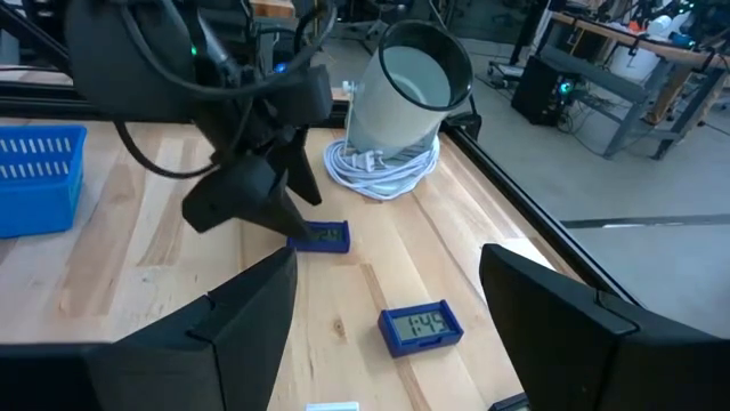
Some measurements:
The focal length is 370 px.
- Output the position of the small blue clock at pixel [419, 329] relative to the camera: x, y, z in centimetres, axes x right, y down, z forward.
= (4.6, 10.3, 30.3)
